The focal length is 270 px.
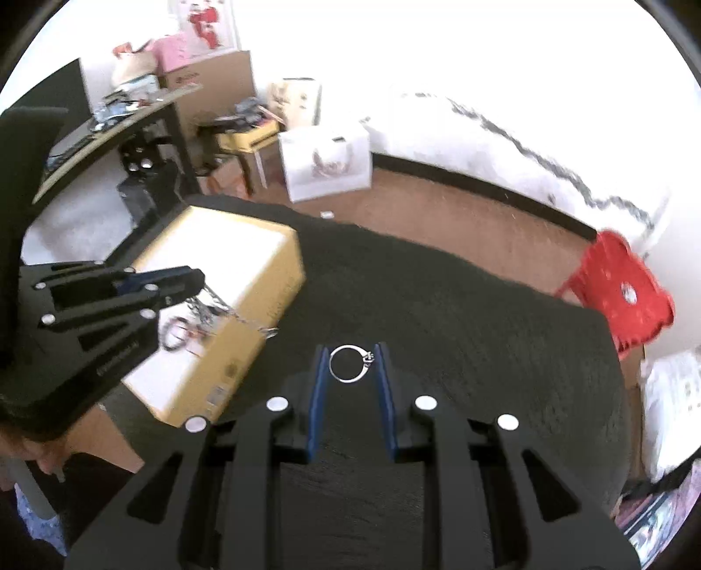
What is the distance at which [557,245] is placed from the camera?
117.7 cm

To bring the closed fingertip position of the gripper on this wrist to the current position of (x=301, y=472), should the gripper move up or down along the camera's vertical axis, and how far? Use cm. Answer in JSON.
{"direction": "down", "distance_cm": 19.0}

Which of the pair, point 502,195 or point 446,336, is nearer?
point 446,336

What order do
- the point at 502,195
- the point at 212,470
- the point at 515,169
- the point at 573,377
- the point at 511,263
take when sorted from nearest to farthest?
the point at 212,470
the point at 573,377
the point at 511,263
the point at 515,169
the point at 502,195

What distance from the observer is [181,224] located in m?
0.422

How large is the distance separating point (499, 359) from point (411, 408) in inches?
13.81

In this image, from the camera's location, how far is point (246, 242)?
0.448 meters

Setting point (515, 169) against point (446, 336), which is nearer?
point (446, 336)

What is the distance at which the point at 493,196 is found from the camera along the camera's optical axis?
1.372 metres

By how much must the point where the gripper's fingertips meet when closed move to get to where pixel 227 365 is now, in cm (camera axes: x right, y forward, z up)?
(-16.1, 17.9, -6.4)

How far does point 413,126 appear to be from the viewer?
129.6 cm

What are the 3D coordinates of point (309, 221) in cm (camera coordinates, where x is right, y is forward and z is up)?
(-9.2, 55.7, 14.0)

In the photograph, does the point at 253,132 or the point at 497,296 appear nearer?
the point at 497,296

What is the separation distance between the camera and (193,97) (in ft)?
3.396

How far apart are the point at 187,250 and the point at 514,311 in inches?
24.43

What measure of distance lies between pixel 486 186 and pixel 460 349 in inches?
53.25

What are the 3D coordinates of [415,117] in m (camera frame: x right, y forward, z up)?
(0.355, 1.252, 0.948)

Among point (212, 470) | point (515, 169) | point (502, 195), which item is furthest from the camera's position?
point (502, 195)

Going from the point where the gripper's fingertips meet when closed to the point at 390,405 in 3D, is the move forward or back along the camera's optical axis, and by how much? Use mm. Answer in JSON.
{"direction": "back", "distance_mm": 47}

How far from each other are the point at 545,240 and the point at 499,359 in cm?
126.1

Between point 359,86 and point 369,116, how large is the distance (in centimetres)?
20.3

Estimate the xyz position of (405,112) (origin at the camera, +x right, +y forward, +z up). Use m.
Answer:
(0.297, 1.253, 0.978)

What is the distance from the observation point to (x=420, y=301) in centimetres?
42.4

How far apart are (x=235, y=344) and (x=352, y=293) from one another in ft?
0.667

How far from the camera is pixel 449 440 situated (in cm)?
6.1

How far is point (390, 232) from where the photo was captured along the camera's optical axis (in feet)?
3.980

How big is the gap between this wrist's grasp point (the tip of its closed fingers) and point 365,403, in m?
0.229
